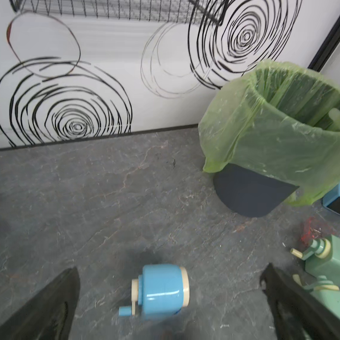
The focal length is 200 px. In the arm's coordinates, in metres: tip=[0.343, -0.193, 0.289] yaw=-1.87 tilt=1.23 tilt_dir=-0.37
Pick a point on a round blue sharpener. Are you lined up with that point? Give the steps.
Round blue sharpener: at (159, 289)
Spot straight below the gripper: (138, 335)
Gap right in the image ≈ 0.021 m
Gap up in the image ≈ 0.040 m
Image right, in the arm's axes = (cos(yaw), sin(yaw)) = (cos(-1.87), sin(-1.87)) = (-0.295, -0.956)
Image up, in the arm's axes = (-sin(yaw), cos(yaw)) = (0.956, -0.295)
Move = gap right × image right + gap up × image up = 0.021 × (-0.295, -0.956) + 0.040 × (0.956, -0.295) = (0.032, -0.032) m
Target = tip + move = (0.343, -0.193) + (0.032, -0.032) = (0.375, -0.225) m
Length of the move = √(0.032² + (-0.032)²) = 0.045 m
Lined up (within 0.02 m)? 0.045 ≥ 0.02, so no
